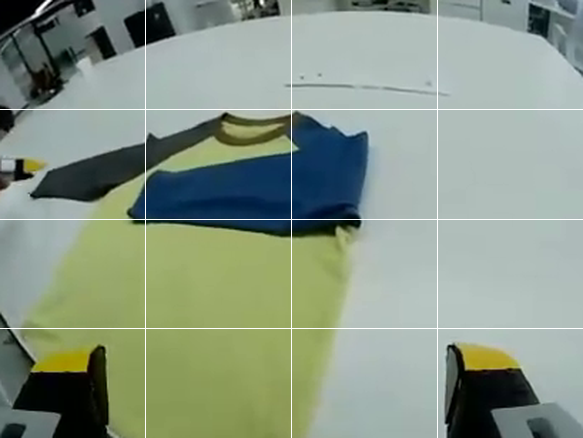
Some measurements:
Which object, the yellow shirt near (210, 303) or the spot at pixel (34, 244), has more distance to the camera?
The spot at pixel (34, 244)
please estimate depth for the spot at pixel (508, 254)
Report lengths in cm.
Around 23.3 cm
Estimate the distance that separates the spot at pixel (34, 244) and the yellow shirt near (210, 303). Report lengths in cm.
Around 37.6 cm
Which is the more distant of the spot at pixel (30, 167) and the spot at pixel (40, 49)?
The spot at pixel (40, 49)
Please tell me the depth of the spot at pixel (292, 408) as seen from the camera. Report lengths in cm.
Around 19.1 cm
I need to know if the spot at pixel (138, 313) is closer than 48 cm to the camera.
Yes
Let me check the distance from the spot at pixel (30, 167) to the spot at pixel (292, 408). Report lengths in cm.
Around 60.4 cm
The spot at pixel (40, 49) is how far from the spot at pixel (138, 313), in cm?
Around 665.6 cm
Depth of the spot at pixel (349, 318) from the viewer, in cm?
Around 23.3 cm
